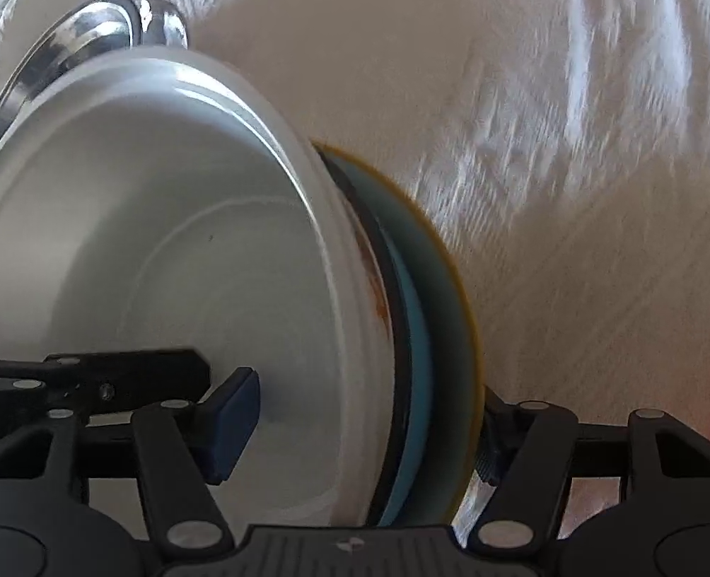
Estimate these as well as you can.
distance from camera to the spot at pixel (643, 167), in inches? Round it. Format: JSON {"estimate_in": 7}
Tell me the distance between the spot at pixel (643, 167) and the spot at pixel (321, 545). [inches] Round it. Format: JSON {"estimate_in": 7}
At what distance from the camera does the spot at pixel (160, 317) appear, in inches? Round it. Format: JSON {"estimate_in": 6}
what's the real distance the spot at pixel (606, 337) to the spot at pixel (160, 317)
[inches] Round it. Format: JSON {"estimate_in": 6}
quick check: the spot at pixel (606, 337) or the spot at pixel (321, 545) closer to cam? Format: JSON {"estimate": "spot at pixel (321, 545)"}
Camera distance of the spot at pixel (707, 342), in inches? Round it. Format: JSON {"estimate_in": 6}
Find the real distance, not the image one, between the spot at pixel (138, 293) and the spot at pixel (595, 358). [inches] Round it. Format: JSON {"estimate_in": 6}
